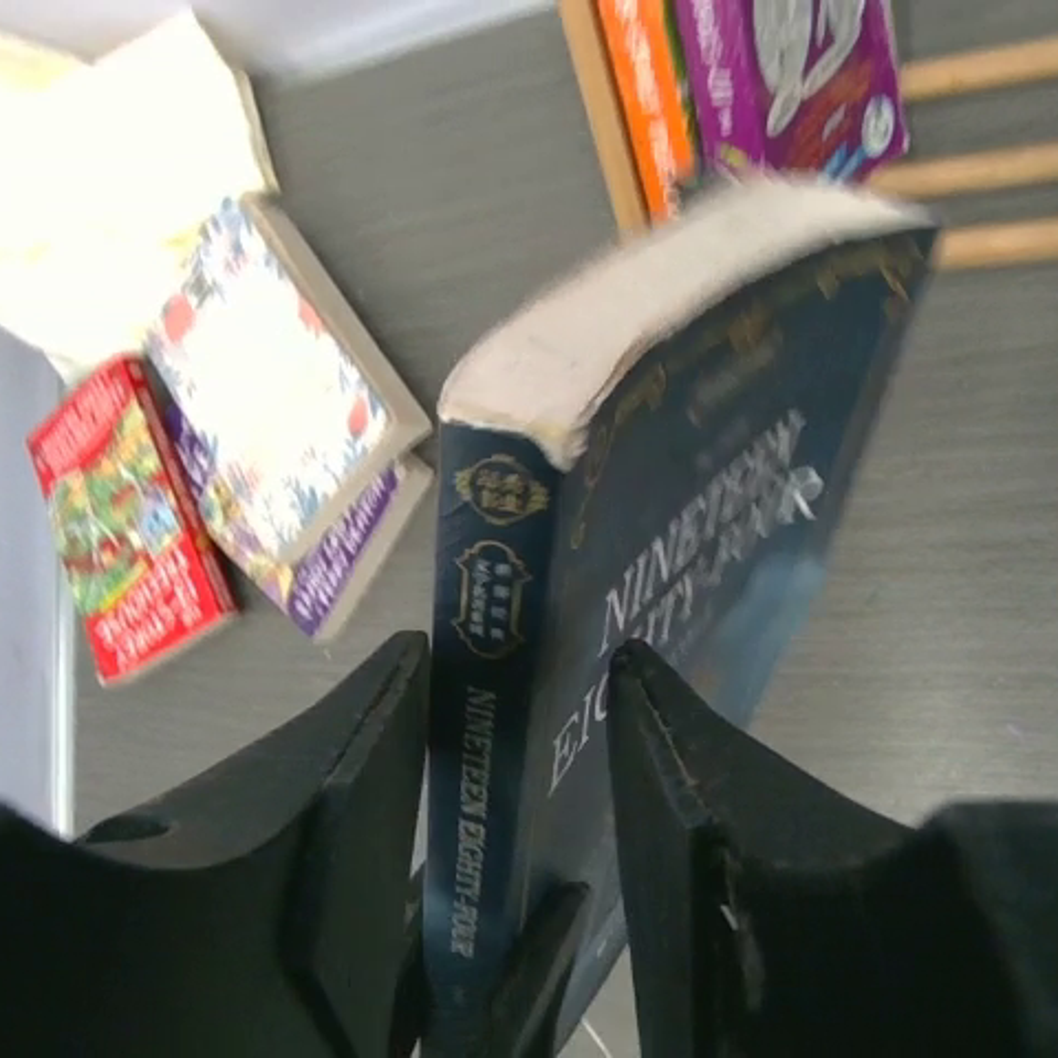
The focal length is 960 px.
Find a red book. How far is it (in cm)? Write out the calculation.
Pixel: (150, 594)
Endpoints: (73, 392), (172, 654)
Size in pixels = √((172 - 73)² + (654 - 392)²) = 280 px
Physical size ≈ 20.1 cm
Depth = focal length · physical size / size in pixels = 960 · 20.1 / 280 = 68.9 cm
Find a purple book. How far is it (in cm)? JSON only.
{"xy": [794, 87], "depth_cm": 35.6}
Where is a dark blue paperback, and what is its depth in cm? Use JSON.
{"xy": [657, 413], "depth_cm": 14.1}
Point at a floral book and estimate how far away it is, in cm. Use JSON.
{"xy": [294, 402], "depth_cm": 56.5}
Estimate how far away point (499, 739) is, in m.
0.138
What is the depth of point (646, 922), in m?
0.103
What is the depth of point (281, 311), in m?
0.570
